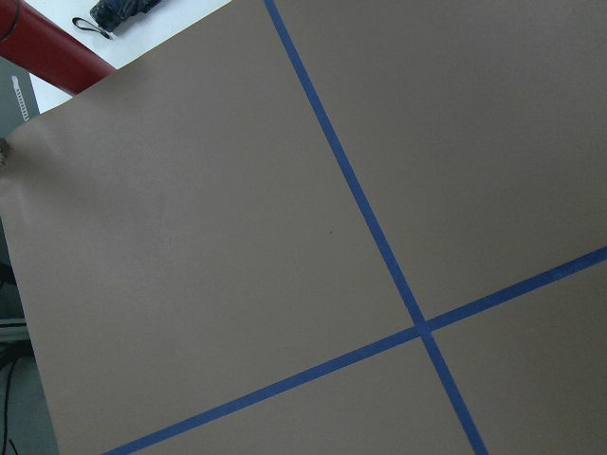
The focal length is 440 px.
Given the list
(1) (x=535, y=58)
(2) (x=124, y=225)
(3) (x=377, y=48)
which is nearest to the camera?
(1) (x=535, y=58)

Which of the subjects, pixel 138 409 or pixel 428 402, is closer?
pixel 428 402

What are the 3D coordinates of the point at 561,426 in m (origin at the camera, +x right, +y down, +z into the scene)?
(0.203, 0.155, 0.346)

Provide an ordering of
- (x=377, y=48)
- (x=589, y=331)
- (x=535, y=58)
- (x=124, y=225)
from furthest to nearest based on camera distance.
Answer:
(x=124, y=225), (x=377, y=48), (x=535, y=58), (x=589, y=331)

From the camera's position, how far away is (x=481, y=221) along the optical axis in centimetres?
38.4

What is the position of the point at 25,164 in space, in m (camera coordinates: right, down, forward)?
(-0.333, -0.079, 0.526)

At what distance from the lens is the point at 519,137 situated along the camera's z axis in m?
0.39

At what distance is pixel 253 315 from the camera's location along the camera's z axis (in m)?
0.42

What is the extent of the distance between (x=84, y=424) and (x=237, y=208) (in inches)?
10.84

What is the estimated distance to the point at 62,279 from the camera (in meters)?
0.49

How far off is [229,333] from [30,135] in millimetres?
350

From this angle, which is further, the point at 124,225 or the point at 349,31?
the point at 124,225

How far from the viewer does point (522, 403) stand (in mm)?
356

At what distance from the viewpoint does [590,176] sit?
0.37m

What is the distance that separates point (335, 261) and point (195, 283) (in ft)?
0.47

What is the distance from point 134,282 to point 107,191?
109 mm

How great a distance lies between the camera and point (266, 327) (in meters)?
0.42

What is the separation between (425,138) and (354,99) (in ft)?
0.26

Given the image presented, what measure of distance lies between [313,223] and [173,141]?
18.3 cm

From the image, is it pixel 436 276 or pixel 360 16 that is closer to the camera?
pixel 436 276

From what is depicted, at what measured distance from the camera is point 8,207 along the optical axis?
0.52 meters

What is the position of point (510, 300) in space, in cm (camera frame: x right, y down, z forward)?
(17.3, 5.9, 36.9)

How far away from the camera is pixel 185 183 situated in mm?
465
